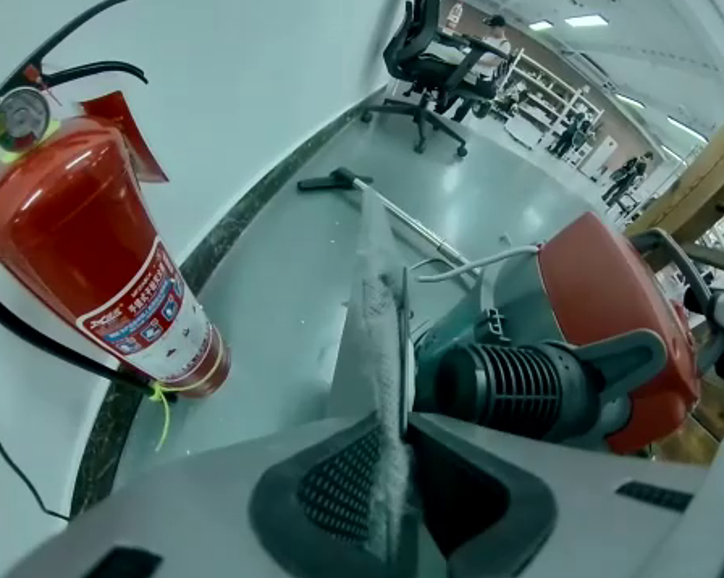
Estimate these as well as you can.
Q1. Need to know how much deeper pixel 479,213 is than the red vacuum cleaner located at 603,291. Report lengths in mm.
A1. Something like 890mm.

Q2. Find the difference in distance from the camera, pixel 401,76 versus pixel 351,257. Report lengths in mm.
A2. I'd say 396mm.

Q3. Report the point-to-point distance between pixel 597,349 and the red vacuum cleaner located at 603,291. Report lengths in mm.
A3. My estimate is 48mm.

